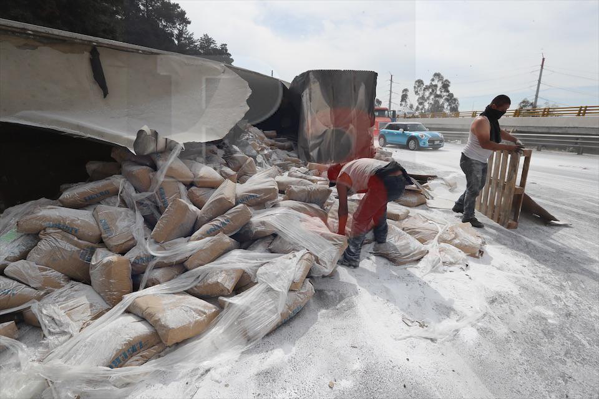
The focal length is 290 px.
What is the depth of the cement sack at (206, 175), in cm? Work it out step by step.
Endpoints: (183, 161), (224, 180)
Physical size ≈ 41.4 cm
Size in the image = √((224 - 183)² + (180 - 161)²) = 45 px
Distance = focal length × physical size / size in the image = 290 × 41.4 / 45 = 266.8 cm
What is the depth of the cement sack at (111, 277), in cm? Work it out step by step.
Endpoints: (110, 251), (111, 307)
Physical size ≈ 34.7 cm
Size in the image = √((111 - 110)² + (307 - 251)²) = 56 px
Distance = focal length × physical size / size in the image = 290 × 34.7 / 56 = 179.7 cm
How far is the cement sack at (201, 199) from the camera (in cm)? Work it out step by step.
Endpoints: (214, 188), (199, 209)
Physical size ≈ 22.0 cm
Size in the image = √((214 - 199)² + (209 - 188)²) = 26 px
Distance = focal length × physical size / size in the image = 290 × 22.0 / 26 = 245.4 cm
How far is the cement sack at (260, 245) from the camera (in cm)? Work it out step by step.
Endpoints: (246, 248), (273, 240)
Physical size ≈ 21.9 cm
Size in the image = √((273 - 246)² + (248 - 240)²) = 28 px
Distance = focal length × physical size / size in the image = 290 × 21.9 / 28 = 226.8 cm
